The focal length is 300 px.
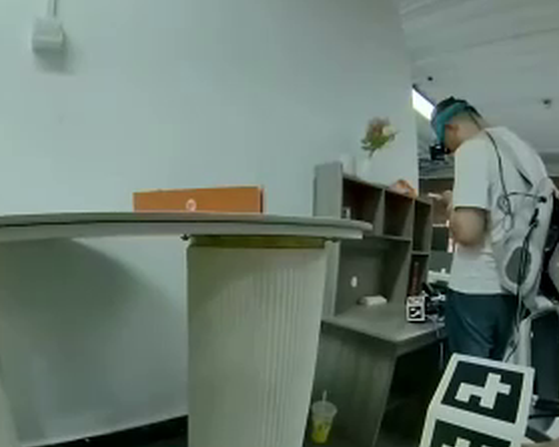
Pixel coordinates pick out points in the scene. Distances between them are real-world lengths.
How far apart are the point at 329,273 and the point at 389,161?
0.83 metres

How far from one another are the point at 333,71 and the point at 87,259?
4.324 feet

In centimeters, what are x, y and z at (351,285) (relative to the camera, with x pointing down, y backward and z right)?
(28.0, -146.9, 34.8)

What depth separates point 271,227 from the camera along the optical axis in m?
0.44

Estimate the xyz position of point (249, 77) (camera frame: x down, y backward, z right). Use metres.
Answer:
(-0.533, -1.126, -0.085)

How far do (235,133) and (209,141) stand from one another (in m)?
0.11

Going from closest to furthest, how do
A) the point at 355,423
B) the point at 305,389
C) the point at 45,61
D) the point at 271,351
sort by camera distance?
the point at 271,351 → the point at 305,389 → the point at 45,61 → the point at 355,423

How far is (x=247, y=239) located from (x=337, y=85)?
47.40 inches

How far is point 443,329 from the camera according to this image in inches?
46.78

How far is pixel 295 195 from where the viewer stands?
48.86 inches

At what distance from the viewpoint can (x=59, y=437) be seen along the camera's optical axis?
0.58 m

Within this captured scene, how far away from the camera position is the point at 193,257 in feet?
1.82

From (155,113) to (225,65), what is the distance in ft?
1.10

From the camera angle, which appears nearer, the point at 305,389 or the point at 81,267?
the point at 305,389

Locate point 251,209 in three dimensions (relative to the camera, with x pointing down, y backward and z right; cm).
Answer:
(-2.5, -54.3, -4.8)

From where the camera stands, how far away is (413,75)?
3301 mm

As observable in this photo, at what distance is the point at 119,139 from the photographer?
80.6 cm

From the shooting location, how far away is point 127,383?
0.75 meters

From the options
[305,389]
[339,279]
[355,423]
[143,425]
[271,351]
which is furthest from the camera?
[339,279]

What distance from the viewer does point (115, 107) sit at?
0.81 metres

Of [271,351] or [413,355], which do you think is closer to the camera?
[271,351]

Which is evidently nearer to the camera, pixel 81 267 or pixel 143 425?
pixel 81 267

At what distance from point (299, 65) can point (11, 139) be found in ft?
3.61
